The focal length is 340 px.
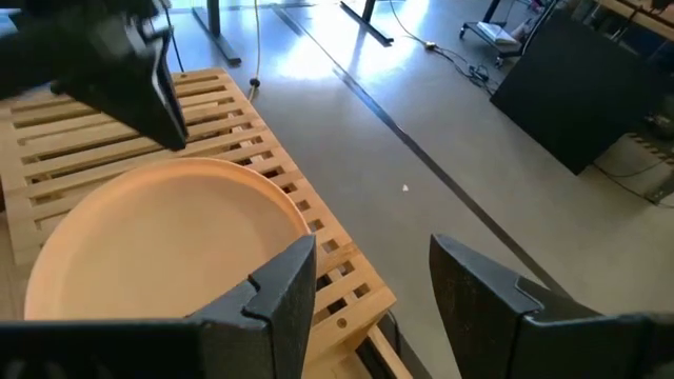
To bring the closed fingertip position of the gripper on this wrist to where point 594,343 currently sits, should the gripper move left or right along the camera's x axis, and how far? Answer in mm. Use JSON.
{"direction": "right", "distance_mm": 23}

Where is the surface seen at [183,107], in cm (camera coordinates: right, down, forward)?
(-19.4, -10.0, 41.3)

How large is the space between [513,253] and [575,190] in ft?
2.71

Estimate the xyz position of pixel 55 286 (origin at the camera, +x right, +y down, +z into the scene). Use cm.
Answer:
(-19.5, 6.6, 22.9)

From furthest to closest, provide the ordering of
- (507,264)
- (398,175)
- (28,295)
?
(398,175)
(507,264)
(28,295)

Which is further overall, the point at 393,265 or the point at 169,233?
the point at 393,265

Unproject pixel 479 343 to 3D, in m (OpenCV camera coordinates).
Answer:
(0.030, 0.034, 0.075)

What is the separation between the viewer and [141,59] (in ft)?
0.60

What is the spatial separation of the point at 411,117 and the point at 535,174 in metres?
0.87

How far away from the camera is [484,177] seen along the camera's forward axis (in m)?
2.04

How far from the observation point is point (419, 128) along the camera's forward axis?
87.49 inches

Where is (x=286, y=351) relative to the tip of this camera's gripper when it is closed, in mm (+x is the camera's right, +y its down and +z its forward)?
(-22, 14, -42)

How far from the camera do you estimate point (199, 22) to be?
252.7 cm

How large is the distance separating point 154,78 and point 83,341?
206 mm

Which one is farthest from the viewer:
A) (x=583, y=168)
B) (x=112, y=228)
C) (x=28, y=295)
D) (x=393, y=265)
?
(x=583, y=168)

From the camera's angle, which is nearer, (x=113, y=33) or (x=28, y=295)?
(x=113, y=33)

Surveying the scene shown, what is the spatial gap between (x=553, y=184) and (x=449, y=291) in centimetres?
243.4

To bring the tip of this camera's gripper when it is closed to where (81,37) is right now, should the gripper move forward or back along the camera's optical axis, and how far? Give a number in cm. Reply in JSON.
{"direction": "forward", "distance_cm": 2.0}

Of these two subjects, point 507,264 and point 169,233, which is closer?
point 169,233

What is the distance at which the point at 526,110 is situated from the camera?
2.44 metres

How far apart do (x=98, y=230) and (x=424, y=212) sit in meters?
1.62

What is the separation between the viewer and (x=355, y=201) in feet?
5.62

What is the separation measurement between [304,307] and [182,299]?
0.683 feet

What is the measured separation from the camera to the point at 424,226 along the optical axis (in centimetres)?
169.8

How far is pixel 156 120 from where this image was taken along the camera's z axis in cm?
21.9

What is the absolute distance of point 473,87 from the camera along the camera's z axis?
272.9 centimetres

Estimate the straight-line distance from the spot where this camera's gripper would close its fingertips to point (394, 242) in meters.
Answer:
1.52
